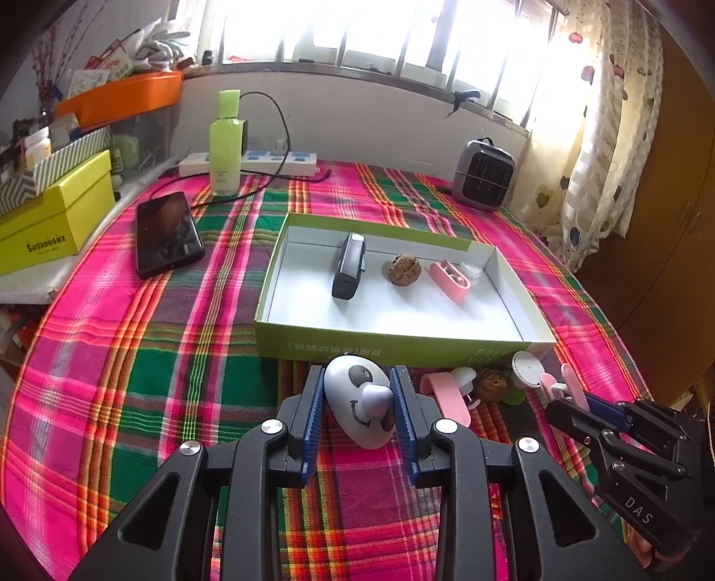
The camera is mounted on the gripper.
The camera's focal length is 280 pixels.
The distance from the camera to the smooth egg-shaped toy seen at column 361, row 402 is 3.9 inches.
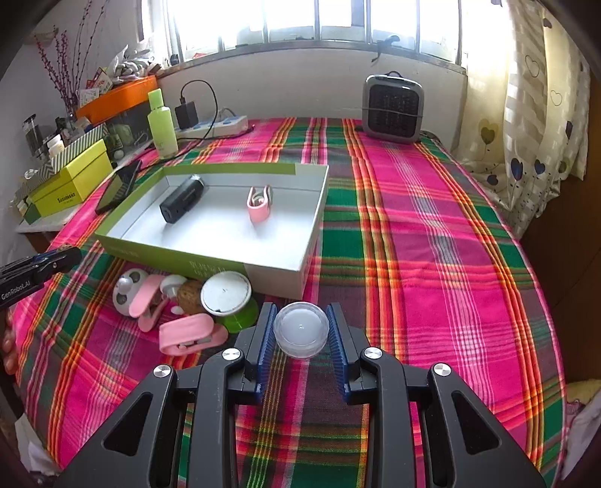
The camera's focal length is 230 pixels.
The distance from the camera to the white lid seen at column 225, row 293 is 5.5 inches.
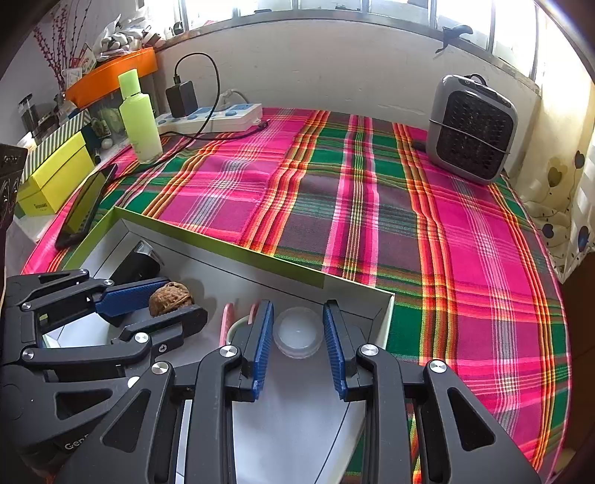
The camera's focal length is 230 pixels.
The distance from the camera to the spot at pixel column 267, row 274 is 5.4 inches.
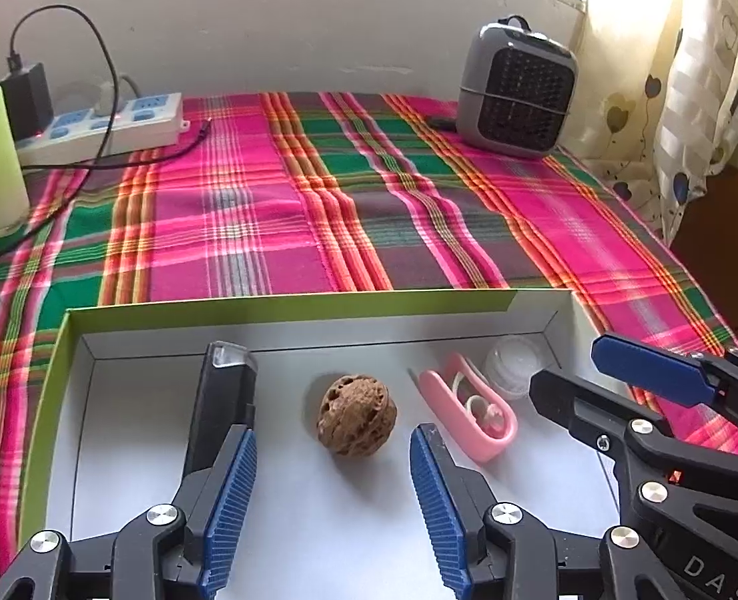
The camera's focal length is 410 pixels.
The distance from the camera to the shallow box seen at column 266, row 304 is 6.3 inches.
